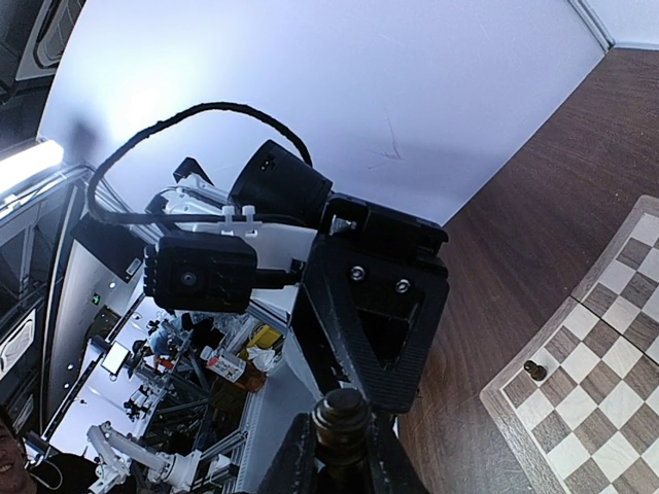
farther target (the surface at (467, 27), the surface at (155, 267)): The surface at (467, 27)
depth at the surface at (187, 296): 15.4 centimetres
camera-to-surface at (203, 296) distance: 15.7 centimetres
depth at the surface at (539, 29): 51.9 centimetres
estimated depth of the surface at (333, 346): 12.8 centimetres
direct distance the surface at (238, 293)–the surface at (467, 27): 64.5 centimetres
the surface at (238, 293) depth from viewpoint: 16.3 centimetres
